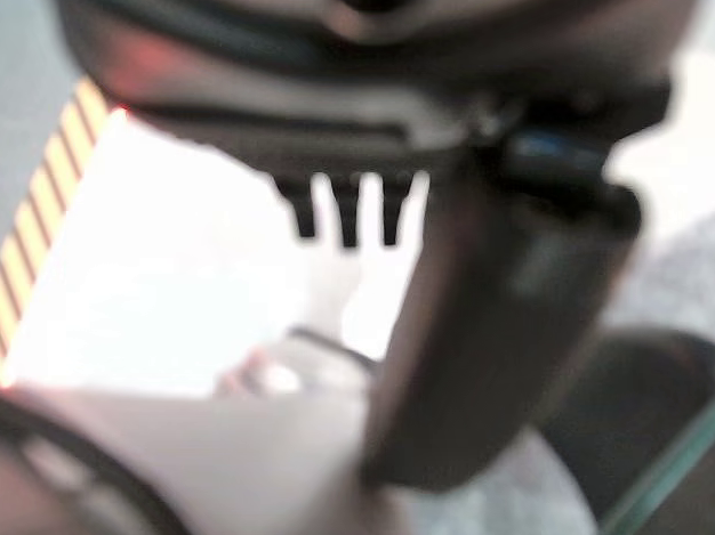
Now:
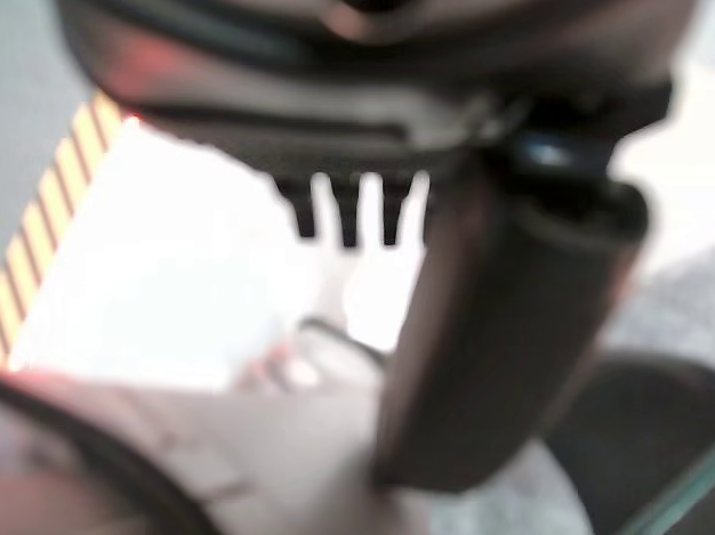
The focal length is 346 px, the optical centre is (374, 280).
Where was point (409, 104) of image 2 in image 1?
on the gripper
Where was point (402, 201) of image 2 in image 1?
on the gripper
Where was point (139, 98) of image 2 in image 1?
on the gripper
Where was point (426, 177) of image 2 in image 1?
on the gripper
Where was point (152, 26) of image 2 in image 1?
on the gripper
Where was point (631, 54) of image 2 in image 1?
on the gripper
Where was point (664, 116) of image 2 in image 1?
on the gripper
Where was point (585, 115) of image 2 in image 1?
on the gripper
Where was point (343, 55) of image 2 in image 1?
on the gripper
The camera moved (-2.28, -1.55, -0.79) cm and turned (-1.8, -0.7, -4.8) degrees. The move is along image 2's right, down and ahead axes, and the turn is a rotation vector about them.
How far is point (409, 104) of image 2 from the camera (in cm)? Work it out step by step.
Same point in image 1: it moves with the camera, so can't triangulate
Estimated depth: about 4.7 cm
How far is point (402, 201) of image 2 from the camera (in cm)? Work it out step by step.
Same point in image 1: it moves with the camera, so can't triangulate
Estimated depth: about 14.4 cm
